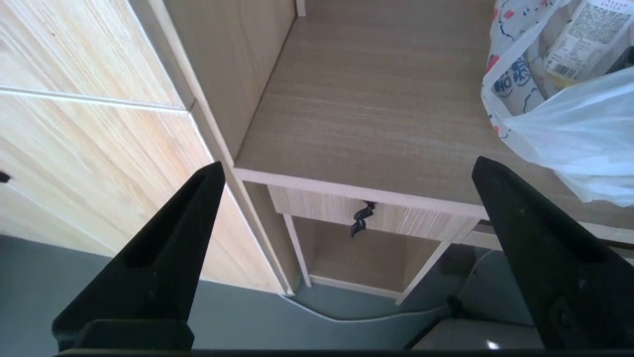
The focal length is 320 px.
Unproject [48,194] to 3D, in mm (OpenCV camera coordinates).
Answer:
(-472, 13, 563)

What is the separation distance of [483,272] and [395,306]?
30.7cm

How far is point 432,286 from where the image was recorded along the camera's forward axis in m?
1.00

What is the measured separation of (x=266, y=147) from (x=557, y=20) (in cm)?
44.6

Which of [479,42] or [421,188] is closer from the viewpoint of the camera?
[421,188]

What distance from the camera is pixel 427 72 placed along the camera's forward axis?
1.572ft

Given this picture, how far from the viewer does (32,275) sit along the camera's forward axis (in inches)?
43.76

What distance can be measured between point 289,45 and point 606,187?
452 mm

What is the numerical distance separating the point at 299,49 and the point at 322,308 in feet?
2.51

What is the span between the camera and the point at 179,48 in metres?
0.26

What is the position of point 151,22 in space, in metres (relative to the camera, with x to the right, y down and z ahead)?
(-0.121, -0.121, 0.233)

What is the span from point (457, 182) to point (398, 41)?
273 millimetres

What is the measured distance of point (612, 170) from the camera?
1.025ft

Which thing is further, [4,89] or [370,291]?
[370,291]

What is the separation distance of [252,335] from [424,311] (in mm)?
522

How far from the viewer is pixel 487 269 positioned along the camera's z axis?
101.9cm

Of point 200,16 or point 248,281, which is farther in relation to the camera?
point 248,281

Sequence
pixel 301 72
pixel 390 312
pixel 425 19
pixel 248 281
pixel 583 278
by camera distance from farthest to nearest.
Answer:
pixel 390 312 → pixel 248 281 → pixel 425 19 → pixel 301 72 → pixel 583 278

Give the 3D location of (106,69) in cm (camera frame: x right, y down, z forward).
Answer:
(-17.7, -10.0, 27.0)

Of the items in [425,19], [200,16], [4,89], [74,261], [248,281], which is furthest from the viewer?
[74,261]

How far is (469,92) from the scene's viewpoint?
1.494 ft

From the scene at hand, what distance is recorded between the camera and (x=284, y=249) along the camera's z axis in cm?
74.3

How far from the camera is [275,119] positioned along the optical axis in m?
0.44
